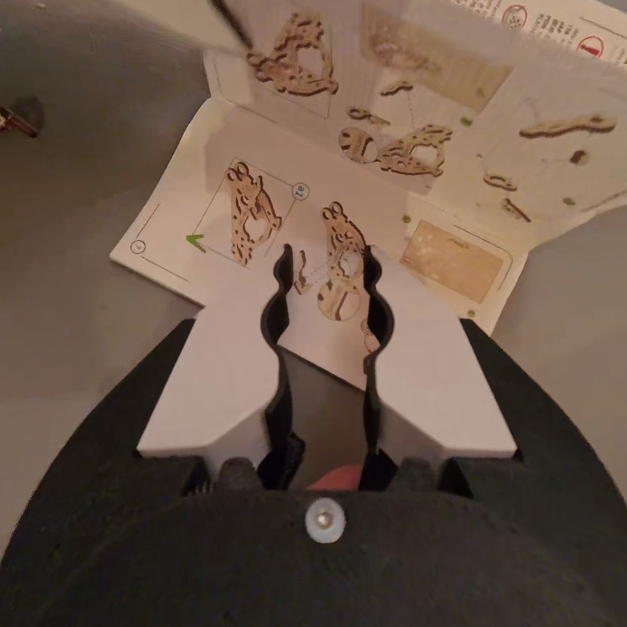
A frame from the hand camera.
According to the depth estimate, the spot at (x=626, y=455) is 0.145 m from the camera.
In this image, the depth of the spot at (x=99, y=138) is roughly 0.160 m.
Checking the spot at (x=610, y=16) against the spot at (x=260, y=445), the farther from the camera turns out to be the spot at (x=610, y=16).
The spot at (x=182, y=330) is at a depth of 0.091 m.
